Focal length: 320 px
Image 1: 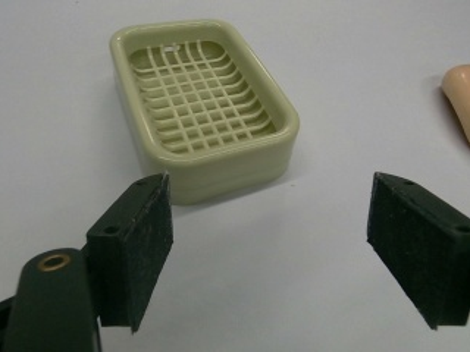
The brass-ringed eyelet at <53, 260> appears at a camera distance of 6.7 centimetres.
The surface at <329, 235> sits 16.8 centimetres from the camera.
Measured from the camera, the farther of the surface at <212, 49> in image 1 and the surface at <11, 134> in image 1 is the surface at <212, 49> in image 1.
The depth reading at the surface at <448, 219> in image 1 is 7.2 centimetres.
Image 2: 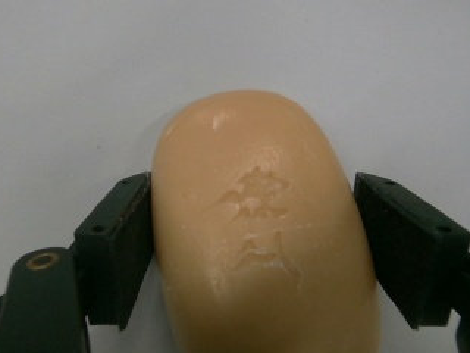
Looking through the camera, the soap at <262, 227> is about 7.0 centimetres away.
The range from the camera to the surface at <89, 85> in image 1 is 21.5 centimetres.
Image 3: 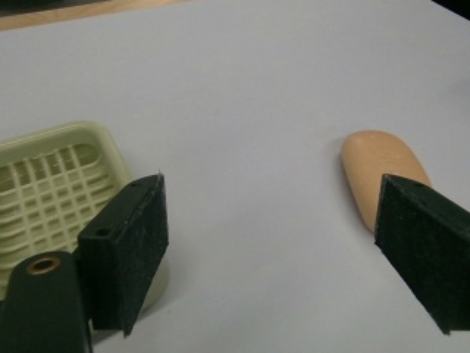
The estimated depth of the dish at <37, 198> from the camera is 18.7 centimetres.
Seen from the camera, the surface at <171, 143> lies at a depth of 24.5 centimetres.
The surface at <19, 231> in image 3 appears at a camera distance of 17.3 centimetres.
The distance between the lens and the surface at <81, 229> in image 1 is 15.5 centimetres.
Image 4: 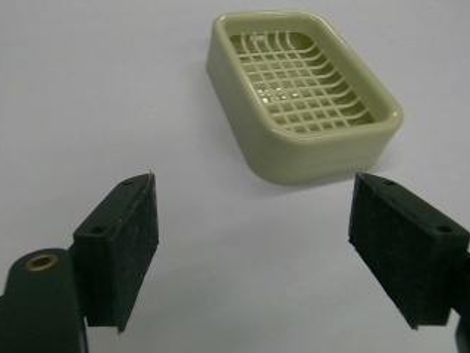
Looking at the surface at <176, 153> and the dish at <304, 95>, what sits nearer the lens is the surface at <176, 153>.
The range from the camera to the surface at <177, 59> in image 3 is 31.4 centimetres.
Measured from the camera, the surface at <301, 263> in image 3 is 19.4 centimetres away.
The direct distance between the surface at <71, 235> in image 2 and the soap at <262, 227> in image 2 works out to 6.8 centimetres.
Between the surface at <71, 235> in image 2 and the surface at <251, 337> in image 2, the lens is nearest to the surface at <251, 337> in image 2.
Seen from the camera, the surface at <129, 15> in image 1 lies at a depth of 27.2 centimetres.
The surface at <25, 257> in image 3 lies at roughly 16.6 centimetres from the camera.
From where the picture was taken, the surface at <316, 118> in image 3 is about 27.9 centimetres away.
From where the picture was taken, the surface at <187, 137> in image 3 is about 25.1 centimetres away.
